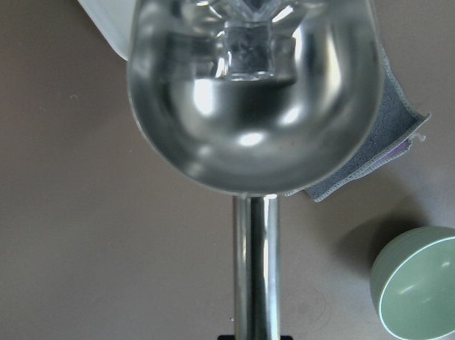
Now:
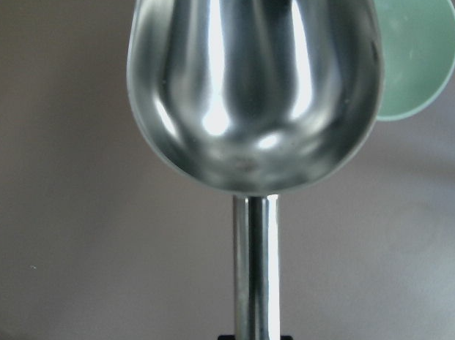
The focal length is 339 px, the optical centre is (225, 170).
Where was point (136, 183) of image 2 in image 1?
[176, 308]
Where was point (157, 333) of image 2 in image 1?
out of view
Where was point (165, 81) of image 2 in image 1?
moved
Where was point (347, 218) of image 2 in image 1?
out of view
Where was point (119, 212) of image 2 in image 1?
[153, 326]
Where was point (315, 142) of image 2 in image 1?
moved
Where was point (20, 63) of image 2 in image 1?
[105, 194]
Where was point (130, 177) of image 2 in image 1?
[172, 302]
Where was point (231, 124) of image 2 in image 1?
moved
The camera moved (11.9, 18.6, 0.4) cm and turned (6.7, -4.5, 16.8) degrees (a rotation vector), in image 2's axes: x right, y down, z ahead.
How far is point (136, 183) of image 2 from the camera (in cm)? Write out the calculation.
Match in image 1: (176, 308)
Lens distortion: small
Without the rotation = (176, 308) rotated by (-6.7, 4.5, -16.8) degrees = (251, 361)
Parallax in y = 361 − 183 = 178 px
Pixels from centre = 361 − 170 = 191 px
Depth = (focal length × move down − pixels from centre × move ahead) / parallax = (339 × 18.6 − 191 × 0.4) / 178 = (6305.4 − 76.4) / 178 = 6229 / 178 = 35.0 cm
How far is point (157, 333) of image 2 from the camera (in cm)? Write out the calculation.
Match in image 1: out of view, so can't triangulate
Depth by eye ≈ 39.0 cm
